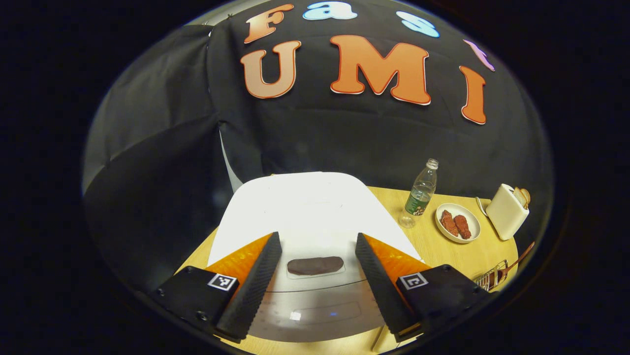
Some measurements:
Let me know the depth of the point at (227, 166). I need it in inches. 33.2
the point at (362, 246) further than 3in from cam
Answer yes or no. yes
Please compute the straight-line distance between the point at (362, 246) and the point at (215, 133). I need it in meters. 0.879
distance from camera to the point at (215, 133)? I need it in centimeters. 69.3
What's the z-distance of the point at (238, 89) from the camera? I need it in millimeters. 590
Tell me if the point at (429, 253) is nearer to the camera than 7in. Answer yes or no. no
